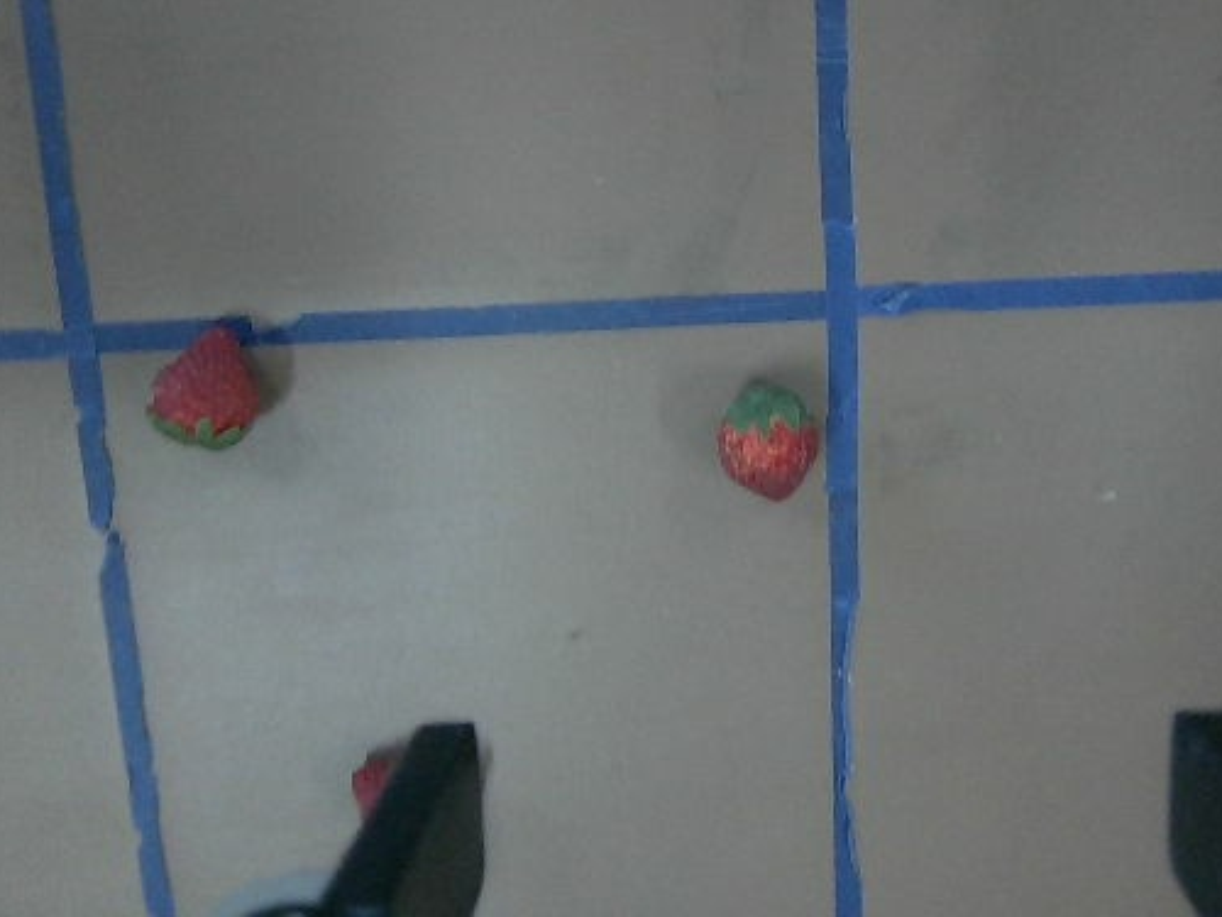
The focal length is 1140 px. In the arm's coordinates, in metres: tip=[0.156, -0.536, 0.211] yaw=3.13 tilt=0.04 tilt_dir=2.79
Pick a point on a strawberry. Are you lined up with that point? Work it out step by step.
Strawberry: pixel (768, 438)
Spot straight below the gripper: (753, 452)
Error right in the image ≈ 0.004 m
Error up in the image ≈ 0.004 m
Image right, in the arm's axes = (cos(yaw), sin(yaw)) = (cos(3.13), sin(3.13)) = (-1.000, 0.012)
Image up, in the arm's axes = (-sin(yaw), cos(yaw)) = (-0.012, -1.000)
Move = error right × image right + error up × image up = 0.004 × (-1.000, 0.012) + 0.004 × (-0.012, -1.000) = (-0.004, -0.004) m
Goal = tip + move = (0.156, -0.536) + (-0.004, -0.004) = (0.152, -0.540) m
Length of the move = √((-0.004)² + (-0.004)²) = 0.006 m
Lined up (within 0.02 m)? 0.006 < 0.02, so yes
